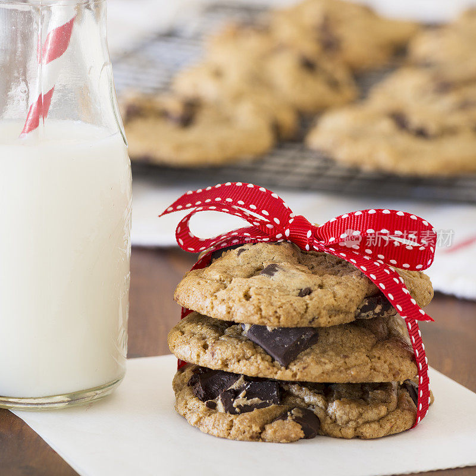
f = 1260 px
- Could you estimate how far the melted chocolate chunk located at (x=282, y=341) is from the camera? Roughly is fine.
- 42 cm
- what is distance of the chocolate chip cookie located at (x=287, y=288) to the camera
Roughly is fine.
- 43 cm
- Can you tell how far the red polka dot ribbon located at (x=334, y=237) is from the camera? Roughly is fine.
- 44 cm
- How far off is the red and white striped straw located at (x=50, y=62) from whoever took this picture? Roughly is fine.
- 43 cm
